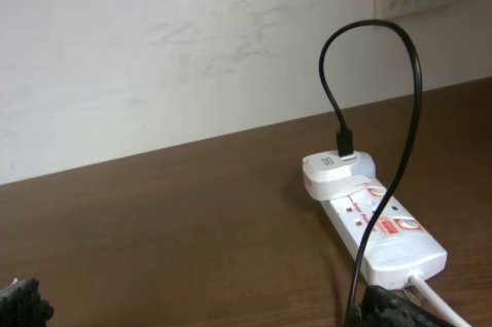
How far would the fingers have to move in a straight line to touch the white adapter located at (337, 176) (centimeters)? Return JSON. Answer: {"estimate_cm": 28.9}
